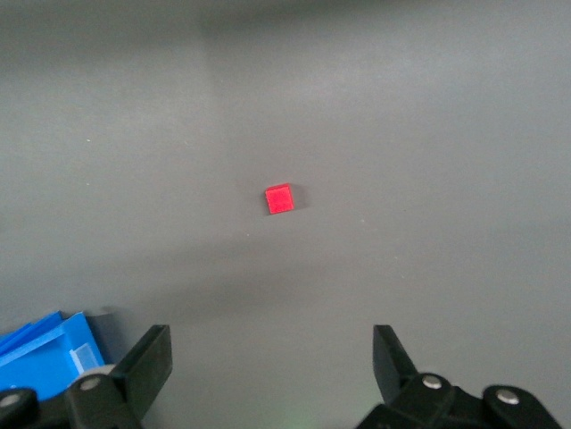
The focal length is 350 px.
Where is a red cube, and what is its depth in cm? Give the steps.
Position in the image: (278, 196)
Edge pixels: (276, 185), (282, 211)
Size in the image = √((282 − 276)² + (211 − 185)²) = 27 px
True size ≈ 4.2 cm
Distance from the camera = focal length × true size ÷ size in the image = 350 × 4.2 ÷ 27 = 54.4 cm
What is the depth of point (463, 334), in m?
0.616
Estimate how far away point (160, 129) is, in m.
0.535
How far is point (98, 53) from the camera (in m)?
0.509
